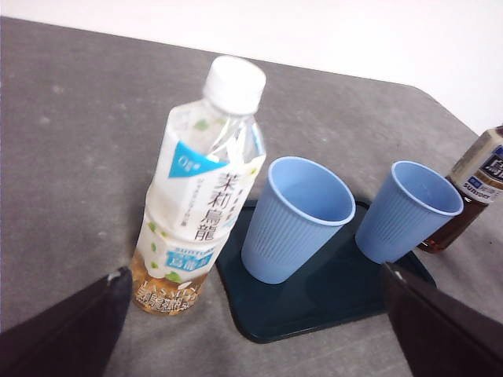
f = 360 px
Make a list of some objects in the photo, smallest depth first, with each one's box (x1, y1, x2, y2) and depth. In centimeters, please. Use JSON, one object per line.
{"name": "white labeled plastic bottle", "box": [131, 56, 266, 315], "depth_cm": 19.4}
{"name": "blue plastic cup", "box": [241, 156, 355, 284], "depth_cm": 36.2}
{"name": "blue plastic cup", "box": [355, 161, 464, 264], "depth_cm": 36.5}
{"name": "black tray", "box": [217, 201, 435, 343], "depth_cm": 39.0}
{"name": "brown tea bottle", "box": [418, 126, 503, 253], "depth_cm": 42.7}

